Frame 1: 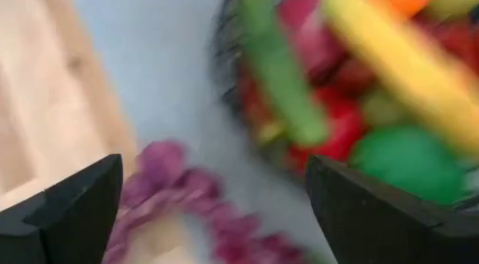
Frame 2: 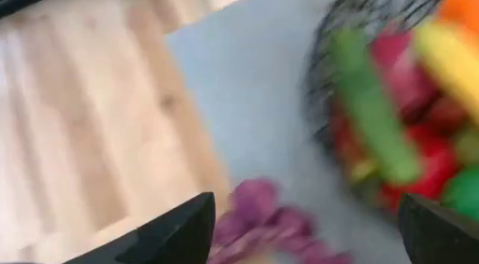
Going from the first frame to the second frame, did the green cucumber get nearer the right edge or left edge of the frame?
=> right edge
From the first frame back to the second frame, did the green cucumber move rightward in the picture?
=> yes
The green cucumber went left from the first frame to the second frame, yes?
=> no
